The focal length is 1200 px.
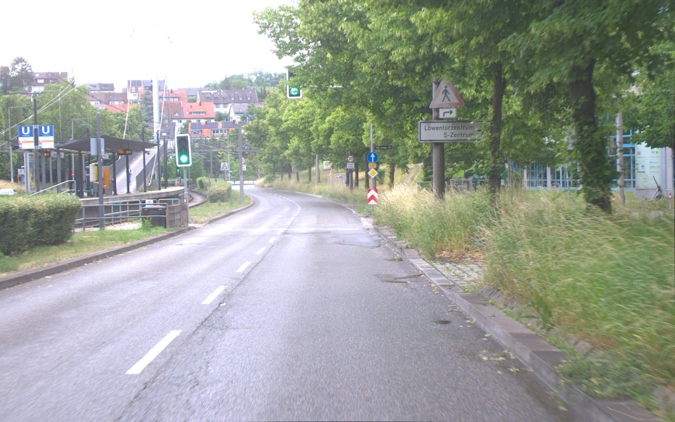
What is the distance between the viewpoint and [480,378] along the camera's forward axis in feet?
32.4

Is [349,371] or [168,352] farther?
[168,352]

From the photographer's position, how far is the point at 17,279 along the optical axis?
18.6 meters

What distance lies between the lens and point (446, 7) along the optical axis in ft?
53.2

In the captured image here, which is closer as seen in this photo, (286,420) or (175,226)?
(286,420)

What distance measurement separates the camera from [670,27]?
11.8m

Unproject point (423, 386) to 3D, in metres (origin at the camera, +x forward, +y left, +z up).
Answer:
(9.38, -0.68, -1.39)

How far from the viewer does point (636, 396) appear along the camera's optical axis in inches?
312

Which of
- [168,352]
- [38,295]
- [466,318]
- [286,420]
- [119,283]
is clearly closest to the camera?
[286,420]

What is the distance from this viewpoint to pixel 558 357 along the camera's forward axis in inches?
391

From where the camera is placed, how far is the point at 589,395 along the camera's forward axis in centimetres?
804

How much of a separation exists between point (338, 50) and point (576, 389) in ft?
91.1

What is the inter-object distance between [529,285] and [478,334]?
794 millimetres

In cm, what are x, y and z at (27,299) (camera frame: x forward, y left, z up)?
(1689, 432, -129)

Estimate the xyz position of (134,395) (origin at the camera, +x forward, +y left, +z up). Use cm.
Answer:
(894, 149, -139)

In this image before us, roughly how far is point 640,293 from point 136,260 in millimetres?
18404

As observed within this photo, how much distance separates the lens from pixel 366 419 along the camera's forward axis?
800 centimetres

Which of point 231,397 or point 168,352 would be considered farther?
point 168,352

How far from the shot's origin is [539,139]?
3424 cm

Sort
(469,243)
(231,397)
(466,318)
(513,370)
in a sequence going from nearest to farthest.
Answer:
(231,397)
(513,370)
(466,318)
(469,243)

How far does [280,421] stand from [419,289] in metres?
10.5

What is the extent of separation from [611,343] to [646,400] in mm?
2005

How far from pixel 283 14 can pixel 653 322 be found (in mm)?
29480
